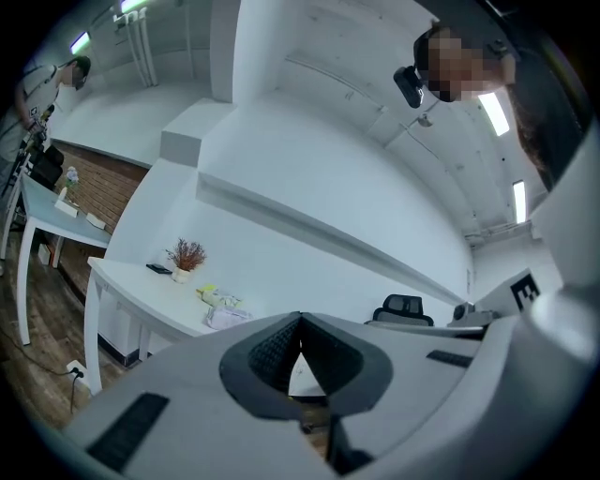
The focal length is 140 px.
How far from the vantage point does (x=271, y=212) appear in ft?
3.578

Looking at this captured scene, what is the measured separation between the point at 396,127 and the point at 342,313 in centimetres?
226.3

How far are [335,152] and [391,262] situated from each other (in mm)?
1234

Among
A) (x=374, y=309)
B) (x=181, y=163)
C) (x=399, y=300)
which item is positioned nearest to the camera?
(x=181, y=163)

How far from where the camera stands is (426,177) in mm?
1729

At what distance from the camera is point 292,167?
1.064 m

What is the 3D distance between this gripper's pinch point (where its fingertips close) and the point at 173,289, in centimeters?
76.0

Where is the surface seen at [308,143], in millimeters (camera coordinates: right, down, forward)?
(84, -927, 1188)

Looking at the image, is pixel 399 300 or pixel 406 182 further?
pixel 406 182

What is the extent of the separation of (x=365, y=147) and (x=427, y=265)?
63.83 inches

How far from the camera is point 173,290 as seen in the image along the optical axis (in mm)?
512

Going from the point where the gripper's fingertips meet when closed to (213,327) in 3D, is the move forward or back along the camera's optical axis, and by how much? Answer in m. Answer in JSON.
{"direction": "forward", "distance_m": 0.263}

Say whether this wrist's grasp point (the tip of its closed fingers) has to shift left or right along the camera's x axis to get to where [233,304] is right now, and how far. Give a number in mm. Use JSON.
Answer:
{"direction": "left", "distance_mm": 332}

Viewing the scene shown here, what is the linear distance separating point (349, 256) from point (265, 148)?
1.167m

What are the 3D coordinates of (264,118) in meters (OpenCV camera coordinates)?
(-0.349, -1.225, 1.127)

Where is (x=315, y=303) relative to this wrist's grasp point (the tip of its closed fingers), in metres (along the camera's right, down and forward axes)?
(0.110, 0.420, 0.921)

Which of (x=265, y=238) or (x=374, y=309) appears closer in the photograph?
(x=265, y=238)

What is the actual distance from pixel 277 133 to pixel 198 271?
4.357 feet

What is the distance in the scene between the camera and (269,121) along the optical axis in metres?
1.132

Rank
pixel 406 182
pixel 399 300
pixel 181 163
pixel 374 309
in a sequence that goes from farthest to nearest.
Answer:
pixel 406 182, pixel 374 309, pixel 399 300, pixel 181 163

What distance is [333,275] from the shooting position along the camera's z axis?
1124 mm

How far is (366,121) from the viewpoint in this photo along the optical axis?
1428 millimetres

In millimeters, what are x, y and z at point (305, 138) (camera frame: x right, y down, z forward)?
(50, -1001, 1194)

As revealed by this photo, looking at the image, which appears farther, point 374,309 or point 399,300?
point 374,309

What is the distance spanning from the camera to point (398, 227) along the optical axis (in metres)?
1.288

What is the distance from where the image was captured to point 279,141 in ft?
3.608

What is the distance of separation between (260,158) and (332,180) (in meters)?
0.620
